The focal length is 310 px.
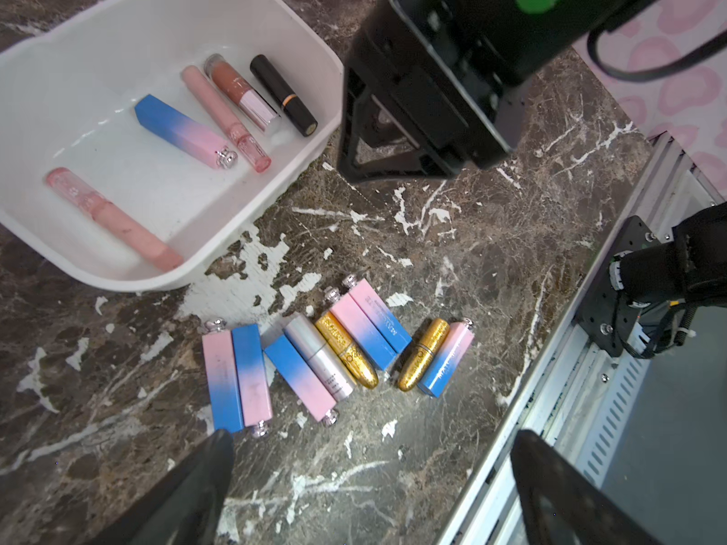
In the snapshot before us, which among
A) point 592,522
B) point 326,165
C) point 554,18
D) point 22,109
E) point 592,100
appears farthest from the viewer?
point 592,100

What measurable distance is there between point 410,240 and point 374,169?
0.516 feet

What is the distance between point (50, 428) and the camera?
212 millimetres

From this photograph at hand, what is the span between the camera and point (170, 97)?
0.278 metres

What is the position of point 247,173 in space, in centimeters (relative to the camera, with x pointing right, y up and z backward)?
(-10.7, 8.5, -28.4)

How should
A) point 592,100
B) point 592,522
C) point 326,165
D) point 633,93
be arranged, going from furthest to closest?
1. point 633,93
2. point 592,100
3. point 326,165
4. point 592,522

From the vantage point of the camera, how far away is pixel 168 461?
0.226 meters

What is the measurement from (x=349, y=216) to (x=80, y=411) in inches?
9.82

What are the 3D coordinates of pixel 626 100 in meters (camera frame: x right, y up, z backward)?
(0.464, 0.284, -0.523)

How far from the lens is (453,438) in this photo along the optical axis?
0.955 ft

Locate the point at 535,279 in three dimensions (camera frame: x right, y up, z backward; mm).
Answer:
(206, -8, -360)

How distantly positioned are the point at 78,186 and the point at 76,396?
0.143 meters

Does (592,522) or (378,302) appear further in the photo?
(378,302)

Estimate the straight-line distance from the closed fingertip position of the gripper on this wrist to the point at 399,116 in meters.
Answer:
0.113

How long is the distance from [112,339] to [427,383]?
0.252 meters

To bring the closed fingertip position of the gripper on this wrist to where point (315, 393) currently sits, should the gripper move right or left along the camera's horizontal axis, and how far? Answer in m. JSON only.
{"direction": "left", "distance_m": 0.041}

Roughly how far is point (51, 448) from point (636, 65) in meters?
0.838

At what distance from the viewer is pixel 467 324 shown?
0.304 meters

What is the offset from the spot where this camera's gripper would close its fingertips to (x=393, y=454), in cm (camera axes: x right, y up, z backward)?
(2.4, -10.2, -17.6)

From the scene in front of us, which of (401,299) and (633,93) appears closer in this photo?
(401,299)

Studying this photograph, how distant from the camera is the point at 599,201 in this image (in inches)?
16.65

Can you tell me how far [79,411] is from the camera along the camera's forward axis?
0.717 feet

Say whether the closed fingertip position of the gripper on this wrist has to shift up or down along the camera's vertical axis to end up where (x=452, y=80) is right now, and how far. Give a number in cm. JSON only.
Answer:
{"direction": "up", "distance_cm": 10.8}

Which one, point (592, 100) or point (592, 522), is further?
point (592, 100)

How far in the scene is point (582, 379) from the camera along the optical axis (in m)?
0.344

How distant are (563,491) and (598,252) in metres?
0.433

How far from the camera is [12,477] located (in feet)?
0.664
